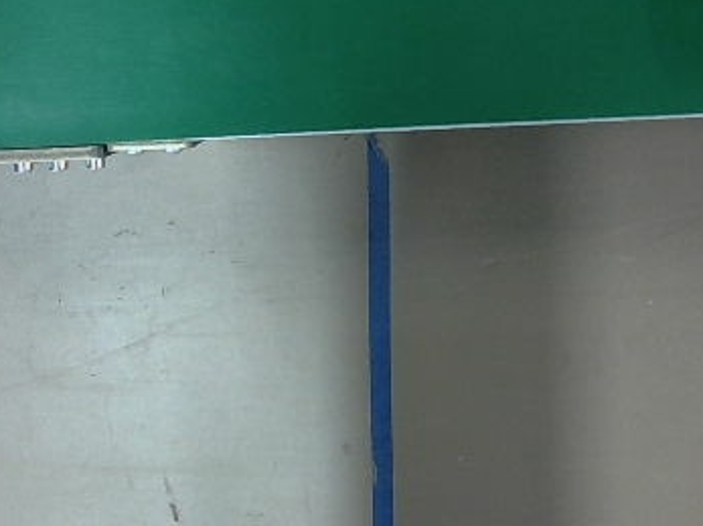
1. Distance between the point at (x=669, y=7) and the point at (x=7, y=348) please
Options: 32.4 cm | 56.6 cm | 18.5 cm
32.4 cm
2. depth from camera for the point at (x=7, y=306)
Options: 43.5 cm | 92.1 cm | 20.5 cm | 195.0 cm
43.5 cm
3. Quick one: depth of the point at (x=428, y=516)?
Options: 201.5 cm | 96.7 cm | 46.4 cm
46.4 cm
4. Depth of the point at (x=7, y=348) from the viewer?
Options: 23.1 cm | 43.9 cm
43.9 cm
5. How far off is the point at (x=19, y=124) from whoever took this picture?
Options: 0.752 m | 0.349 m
0.349 m
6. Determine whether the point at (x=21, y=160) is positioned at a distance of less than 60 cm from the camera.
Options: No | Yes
Yes
